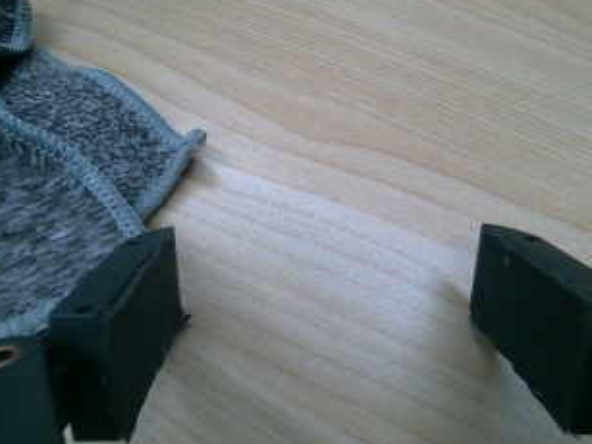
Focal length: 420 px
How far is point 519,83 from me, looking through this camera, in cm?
About 15.4 cm from the camera.

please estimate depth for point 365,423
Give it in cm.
I'd estimate 11.2 cm.

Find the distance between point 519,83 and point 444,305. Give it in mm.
Around 90 mm.

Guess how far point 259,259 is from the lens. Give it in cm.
Its depth is about 13.1 cm.

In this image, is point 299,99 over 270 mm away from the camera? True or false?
false

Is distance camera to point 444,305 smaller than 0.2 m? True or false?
true

